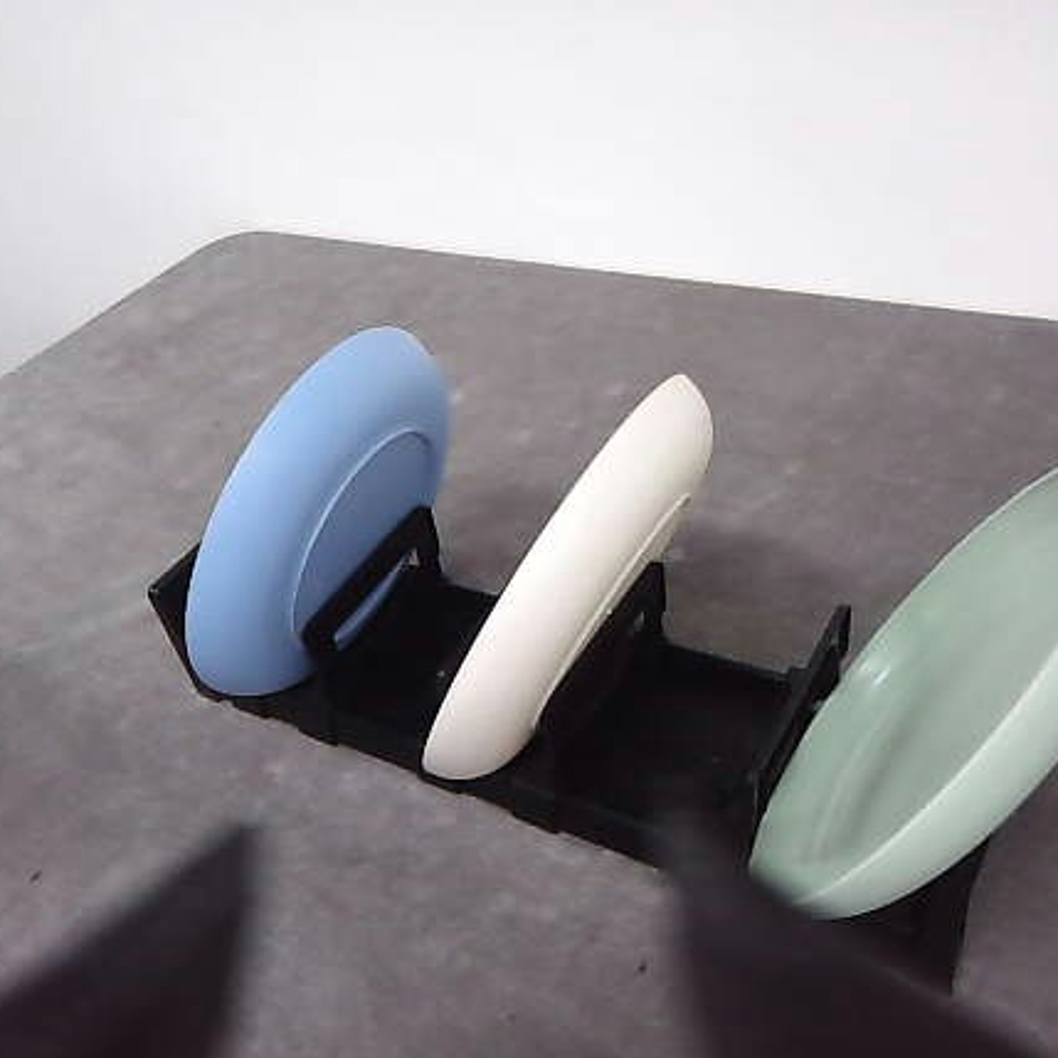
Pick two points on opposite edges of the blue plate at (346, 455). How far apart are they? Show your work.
Actual size: about 18.1 cm
Opposite edges: (198, 668), (426, 352)
Apparent size = sqrt((426 - 198)^2 + (668 - 352)^2) = 390 px
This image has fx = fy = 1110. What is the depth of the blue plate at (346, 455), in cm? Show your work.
Depth = focal length * actual size / apparent size = 1110 * 18.1 / 390 = 51.5 cm
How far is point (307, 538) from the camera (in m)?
0.488
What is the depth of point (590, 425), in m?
0.737
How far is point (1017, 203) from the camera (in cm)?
68.5
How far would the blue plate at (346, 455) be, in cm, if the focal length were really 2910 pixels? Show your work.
Depth = focal length * actual size / apparent size = 2910 * 18.1 / 390 = 135.1 cm
